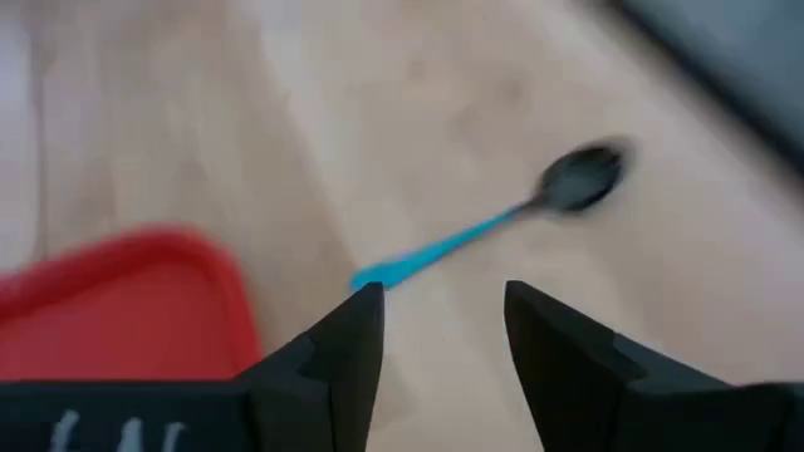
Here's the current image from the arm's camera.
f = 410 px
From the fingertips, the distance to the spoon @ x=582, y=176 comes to 200 mm.
